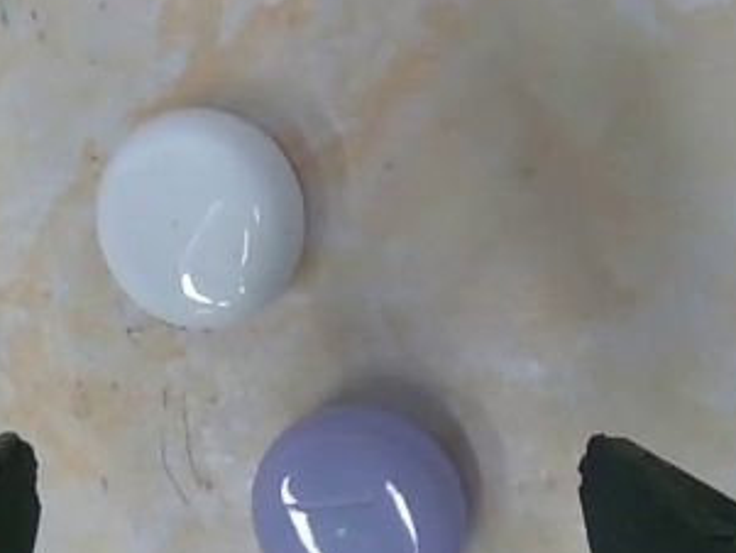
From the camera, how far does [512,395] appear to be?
0.691 feet

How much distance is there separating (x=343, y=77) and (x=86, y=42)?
67 millimetres

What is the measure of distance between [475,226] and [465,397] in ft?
0.126

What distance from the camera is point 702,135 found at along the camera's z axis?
191mm

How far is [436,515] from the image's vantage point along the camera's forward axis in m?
0.201

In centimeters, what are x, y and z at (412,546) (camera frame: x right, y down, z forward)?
(0.9, 5.8, 20.2)

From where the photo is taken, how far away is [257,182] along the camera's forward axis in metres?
0.204

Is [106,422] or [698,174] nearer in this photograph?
[698,174]

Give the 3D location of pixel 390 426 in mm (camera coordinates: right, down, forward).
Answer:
(5, 33, 206)

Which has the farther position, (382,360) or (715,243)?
(382,360)

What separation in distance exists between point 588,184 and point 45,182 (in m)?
0.135

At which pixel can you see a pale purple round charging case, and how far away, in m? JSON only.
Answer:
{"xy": [360, 512], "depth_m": 0.204}

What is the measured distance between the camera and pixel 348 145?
216 mm

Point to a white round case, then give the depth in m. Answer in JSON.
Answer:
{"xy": [199, 216], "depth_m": 0.207}

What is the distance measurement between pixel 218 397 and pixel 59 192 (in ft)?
0.217

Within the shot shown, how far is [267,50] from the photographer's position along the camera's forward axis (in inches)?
8.62

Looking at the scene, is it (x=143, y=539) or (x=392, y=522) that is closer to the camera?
(x=392, y=522)

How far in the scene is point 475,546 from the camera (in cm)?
21.8

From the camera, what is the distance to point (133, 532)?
0.249 meters
